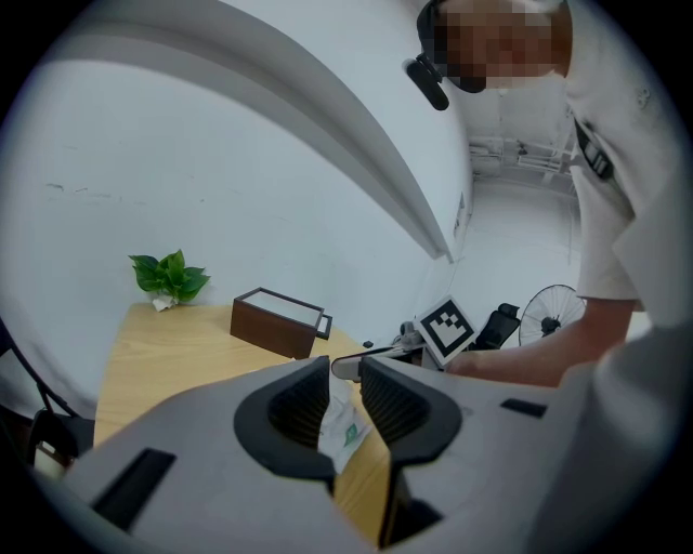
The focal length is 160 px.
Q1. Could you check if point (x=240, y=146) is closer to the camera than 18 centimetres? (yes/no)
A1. No.

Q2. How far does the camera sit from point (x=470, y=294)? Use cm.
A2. 226.0

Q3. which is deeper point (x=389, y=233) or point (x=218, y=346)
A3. point (x=389, y=233)

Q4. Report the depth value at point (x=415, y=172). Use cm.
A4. 71.9

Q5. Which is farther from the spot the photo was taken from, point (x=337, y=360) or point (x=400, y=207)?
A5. point (x=400, y=207)

